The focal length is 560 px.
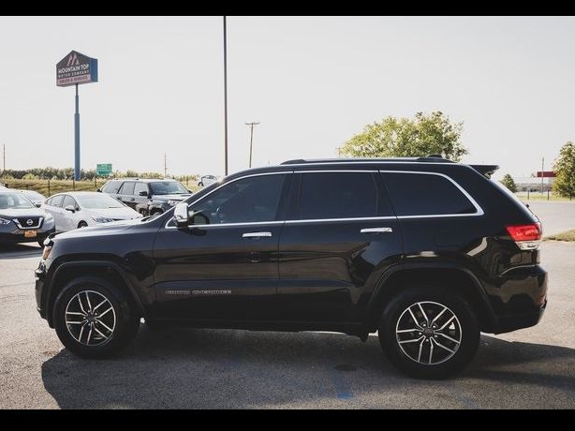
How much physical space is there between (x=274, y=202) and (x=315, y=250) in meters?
0.61

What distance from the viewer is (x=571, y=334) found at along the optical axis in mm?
6127

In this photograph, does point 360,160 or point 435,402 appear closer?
point 435,402

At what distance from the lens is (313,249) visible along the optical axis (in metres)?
4.85

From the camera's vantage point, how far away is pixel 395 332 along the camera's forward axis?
471cm

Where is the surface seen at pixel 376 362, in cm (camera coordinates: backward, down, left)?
(-519, 135, -83)

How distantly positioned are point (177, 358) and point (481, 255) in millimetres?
2907

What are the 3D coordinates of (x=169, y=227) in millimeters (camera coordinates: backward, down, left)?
(-5192, 108, 1094)

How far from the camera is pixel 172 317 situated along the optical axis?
515 cm

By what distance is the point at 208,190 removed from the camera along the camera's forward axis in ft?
17.1

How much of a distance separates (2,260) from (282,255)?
10.2 m

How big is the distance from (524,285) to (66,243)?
418cm

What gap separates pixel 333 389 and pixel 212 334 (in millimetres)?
2101

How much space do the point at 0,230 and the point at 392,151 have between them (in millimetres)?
63591

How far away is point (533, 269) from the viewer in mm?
4653

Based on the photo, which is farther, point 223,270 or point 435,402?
point 223,270

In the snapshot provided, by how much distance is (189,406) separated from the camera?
4.07 m

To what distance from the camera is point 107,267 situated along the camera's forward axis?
5.27 meters

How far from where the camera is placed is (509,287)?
15.1 feet

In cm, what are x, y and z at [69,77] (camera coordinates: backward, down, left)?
(-5874, -1444, 2276)
